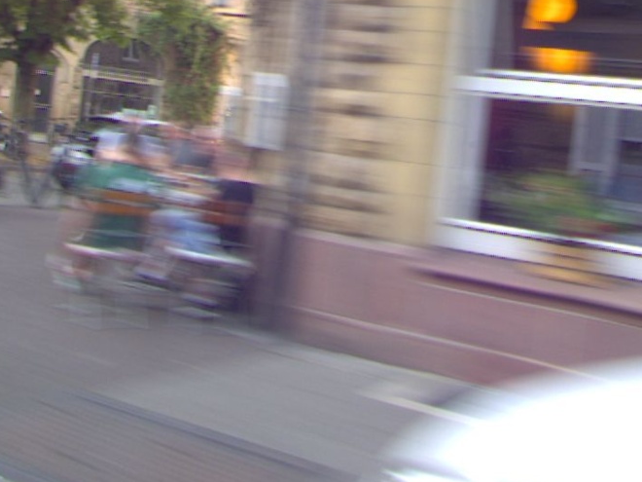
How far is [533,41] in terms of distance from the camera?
6.34 meters

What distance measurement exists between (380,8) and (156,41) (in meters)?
28.3

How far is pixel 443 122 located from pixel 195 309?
2178 millimetres

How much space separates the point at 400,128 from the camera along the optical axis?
6.05m

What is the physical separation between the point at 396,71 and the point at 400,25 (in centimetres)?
29

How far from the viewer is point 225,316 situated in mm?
7184

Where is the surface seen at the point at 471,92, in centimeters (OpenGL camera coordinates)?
(98, 93, -617)

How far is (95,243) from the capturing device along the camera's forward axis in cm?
649

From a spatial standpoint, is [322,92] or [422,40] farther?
[322,92]

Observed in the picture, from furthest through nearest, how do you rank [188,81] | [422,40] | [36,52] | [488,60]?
[188,81] → [36,52] → [488,60] → [422,40]

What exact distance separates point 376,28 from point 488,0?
798 mm

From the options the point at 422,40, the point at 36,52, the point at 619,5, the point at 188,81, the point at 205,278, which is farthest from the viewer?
the point at 188,81

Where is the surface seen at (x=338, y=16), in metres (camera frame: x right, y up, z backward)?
(0.11, 1.43, -6.28)

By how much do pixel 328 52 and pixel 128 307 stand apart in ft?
7.67

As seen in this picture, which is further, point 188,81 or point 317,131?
point 188,81

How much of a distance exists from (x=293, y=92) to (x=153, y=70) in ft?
98.9

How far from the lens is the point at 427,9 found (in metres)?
5.92

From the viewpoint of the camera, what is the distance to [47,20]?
2255 centimetres

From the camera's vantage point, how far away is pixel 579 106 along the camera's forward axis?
5.81 metres

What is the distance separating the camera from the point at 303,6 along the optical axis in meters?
6.67

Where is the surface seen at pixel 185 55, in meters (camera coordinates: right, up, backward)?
(-4.61, 6.08, -32.60)

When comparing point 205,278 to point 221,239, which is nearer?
point 221,239

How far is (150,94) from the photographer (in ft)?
118
